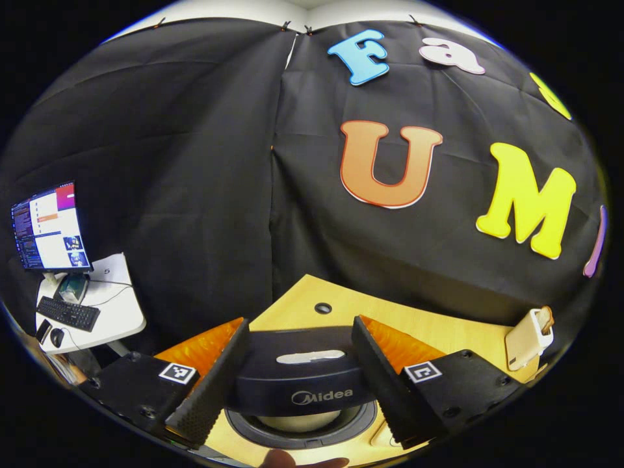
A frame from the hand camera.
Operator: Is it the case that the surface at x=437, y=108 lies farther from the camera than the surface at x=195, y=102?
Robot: no
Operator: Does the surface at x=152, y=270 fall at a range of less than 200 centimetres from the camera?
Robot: yes
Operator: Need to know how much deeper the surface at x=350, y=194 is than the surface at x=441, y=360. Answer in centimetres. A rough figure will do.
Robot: 56 centimetres
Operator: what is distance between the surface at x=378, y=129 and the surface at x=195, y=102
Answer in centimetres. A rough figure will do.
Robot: 63 centimetres
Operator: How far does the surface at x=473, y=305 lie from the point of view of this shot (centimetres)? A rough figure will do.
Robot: 48 centimetres
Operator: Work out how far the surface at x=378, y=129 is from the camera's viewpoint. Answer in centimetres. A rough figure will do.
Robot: 53 centimetres
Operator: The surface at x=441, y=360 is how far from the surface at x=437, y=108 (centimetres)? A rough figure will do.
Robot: 65 centimetres
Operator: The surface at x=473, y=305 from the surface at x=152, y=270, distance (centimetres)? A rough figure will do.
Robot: 122 centimetres
